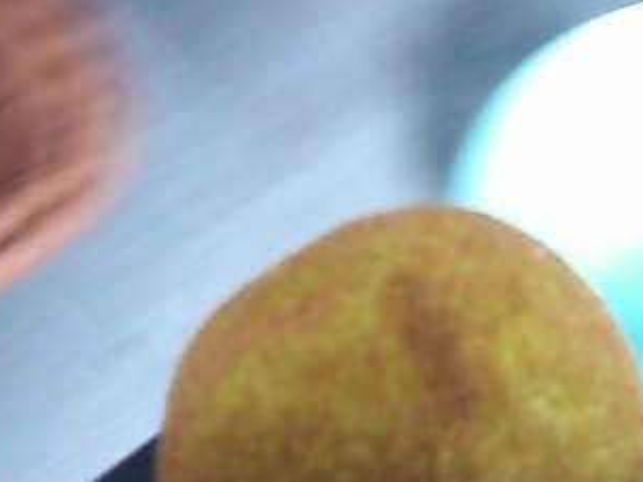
Point [474, 69] sits 29.6 centimeters from the camera.
Point [132, 425] appears at a camera distance of 29.7 centimeters.
Point [457, 332] is at a depth of 8.7 centimeters.
The distance from the camera to point [202, 285] is 29.4 centimeters.
